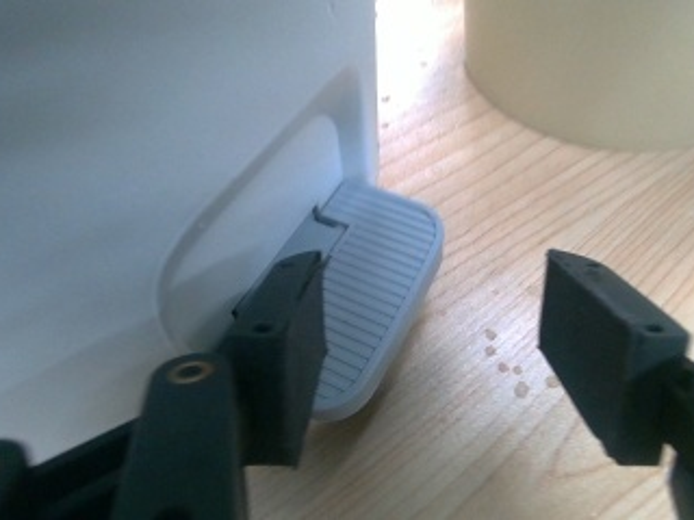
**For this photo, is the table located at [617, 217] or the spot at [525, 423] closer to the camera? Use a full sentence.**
Between the table located at [617, 217] and the spot at [525, 423], the one closer to the camera is the spot at [525, 423].

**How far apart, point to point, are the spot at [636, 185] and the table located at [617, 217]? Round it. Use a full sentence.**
Measured in 3D, the distance from the spot at [636, 185] to the table located at [617, 217] is 0.02 meters.

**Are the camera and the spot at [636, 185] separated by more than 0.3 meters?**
No

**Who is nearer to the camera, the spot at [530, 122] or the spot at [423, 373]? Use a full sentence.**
Looking at the spot at [530, 122] and the spot at [423, 373], the camera sits closer to the spot at [423, 373].

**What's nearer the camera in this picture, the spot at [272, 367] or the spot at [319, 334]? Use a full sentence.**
Looking at the spot at [272, 367] and the spot at [319, 334], the camera sits closer to the spot at [272, 367].

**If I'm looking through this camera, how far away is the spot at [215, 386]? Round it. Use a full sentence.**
From where the picture was taken, the spot at [215, 386] is about 0.06 meters away.

